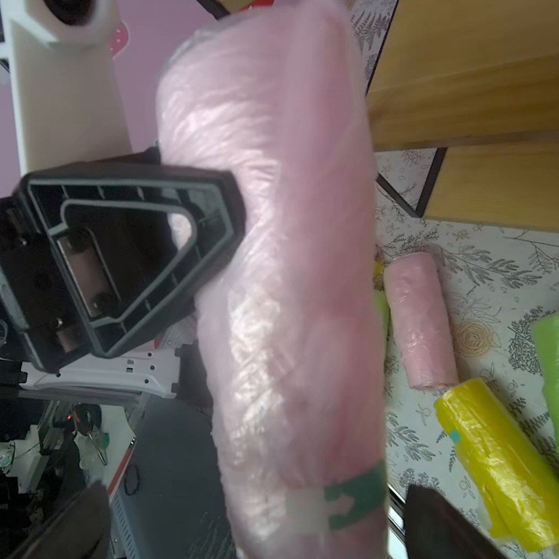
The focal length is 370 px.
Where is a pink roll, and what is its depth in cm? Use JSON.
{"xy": [409, 276], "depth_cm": 41.9}
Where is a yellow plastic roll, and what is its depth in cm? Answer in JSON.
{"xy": [533, 510], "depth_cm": 29.7}
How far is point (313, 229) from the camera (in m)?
0.088
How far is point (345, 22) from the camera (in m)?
0.092
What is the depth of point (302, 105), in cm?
8.7
